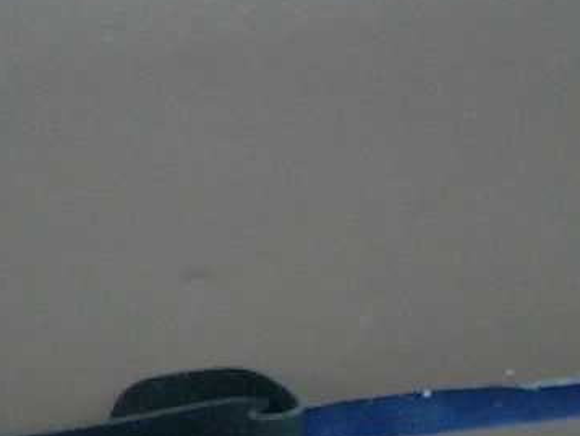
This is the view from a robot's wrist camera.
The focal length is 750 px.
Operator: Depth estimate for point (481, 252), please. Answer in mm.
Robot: 165
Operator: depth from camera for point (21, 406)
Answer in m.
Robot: 0.161
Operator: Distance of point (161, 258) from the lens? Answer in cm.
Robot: 15.7
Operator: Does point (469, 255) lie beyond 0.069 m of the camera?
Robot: Yes.
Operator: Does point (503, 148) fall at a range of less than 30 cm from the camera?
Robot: Yes.
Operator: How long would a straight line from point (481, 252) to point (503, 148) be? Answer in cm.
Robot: 2.2
